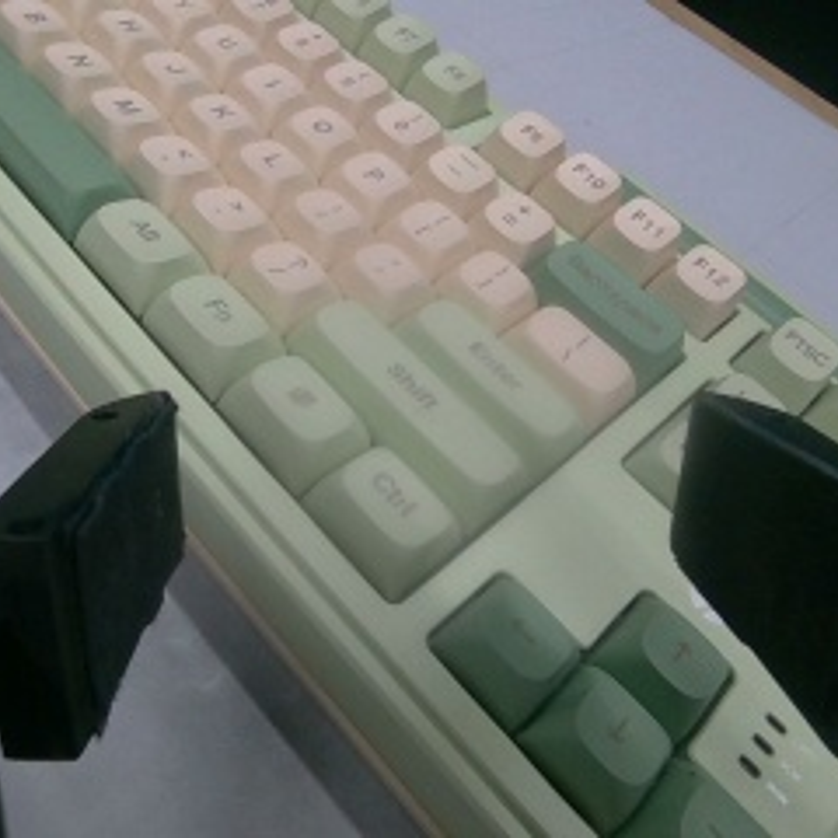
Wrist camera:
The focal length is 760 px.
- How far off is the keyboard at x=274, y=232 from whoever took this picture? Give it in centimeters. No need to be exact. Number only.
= 16
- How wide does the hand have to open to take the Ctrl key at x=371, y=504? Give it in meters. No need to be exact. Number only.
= 0.02
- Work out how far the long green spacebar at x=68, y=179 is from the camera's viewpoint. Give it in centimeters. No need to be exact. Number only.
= 15
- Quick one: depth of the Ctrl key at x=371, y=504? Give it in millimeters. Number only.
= 123
